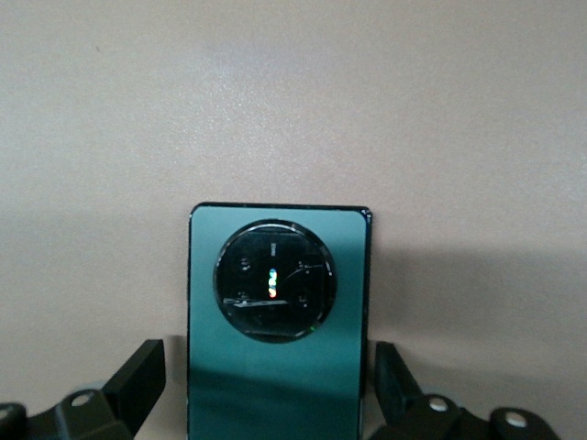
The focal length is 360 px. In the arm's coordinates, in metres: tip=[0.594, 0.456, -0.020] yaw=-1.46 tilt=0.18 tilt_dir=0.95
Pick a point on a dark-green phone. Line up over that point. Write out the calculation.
Dark-green phone: pixel (275, 367)
Where the gripper would land: (272, 350)
Offset right in the image ≈ 0.006 m
Offset up in the image ≈ 0.002 m
Image right, in the arm's axes = (cos(yaw), sin(yaw)) = (cos(-1.46), sin(-1.46)) = (0.111, -0.994)
Image up, in the arm's axes = (-sin(yaw), cos(yaw)) = (0.994, 0.111)
Move = offset right · image right + offset up · image up = 0.006 · (0.111, -0.994) + 0.002 · (0.994, 0.111) = (0.003, -0.006) m
New position = tip + move = (0.594, 0.456) + (0.003, -0.006) = (0.597, 0.450) m
Length of the move = √(0.003² + (-0.006)²) = 0.007 m
Already lined up (within 0.02 m)? 0.007 < 0.02, so yes
